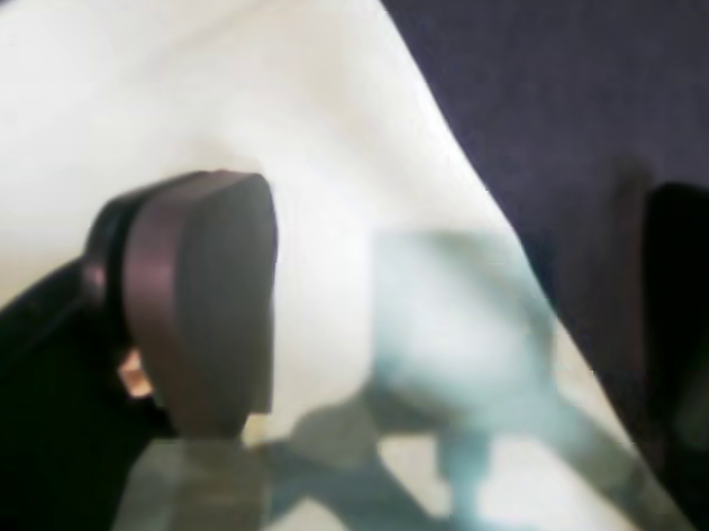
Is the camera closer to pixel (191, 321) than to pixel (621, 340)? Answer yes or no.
Yes.

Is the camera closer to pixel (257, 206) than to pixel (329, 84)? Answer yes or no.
Yes.

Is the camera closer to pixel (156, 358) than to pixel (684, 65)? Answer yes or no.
Yes.

